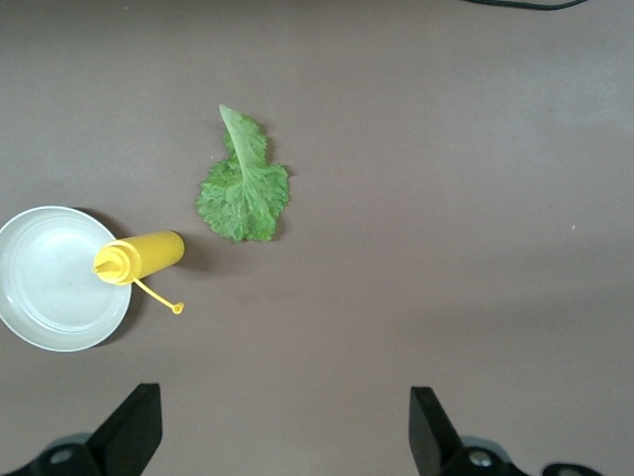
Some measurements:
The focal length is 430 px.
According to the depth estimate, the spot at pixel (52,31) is 54.6 centimetres from the camera.
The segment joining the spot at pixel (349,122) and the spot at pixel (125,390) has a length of 48.6 centimetres.
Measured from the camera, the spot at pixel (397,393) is 58.4 centimetres away.
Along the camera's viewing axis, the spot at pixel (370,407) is 58.9 centimetres out.
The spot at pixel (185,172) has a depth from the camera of 56.2 centimetres.
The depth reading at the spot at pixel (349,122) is 54.5 centimetres.
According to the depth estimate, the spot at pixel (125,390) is 60.2 centimetres from the camera.
